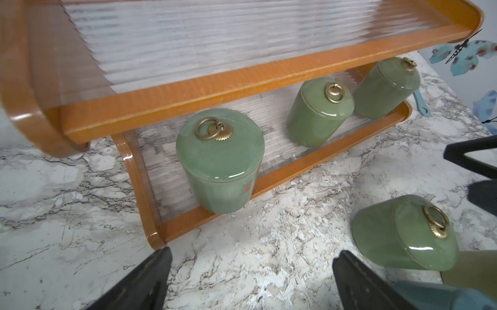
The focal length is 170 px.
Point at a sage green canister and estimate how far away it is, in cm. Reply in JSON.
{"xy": [402, 230], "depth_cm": 18.8}
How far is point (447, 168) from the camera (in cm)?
34.8
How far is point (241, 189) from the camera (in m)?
0.161
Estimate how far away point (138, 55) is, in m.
0.126
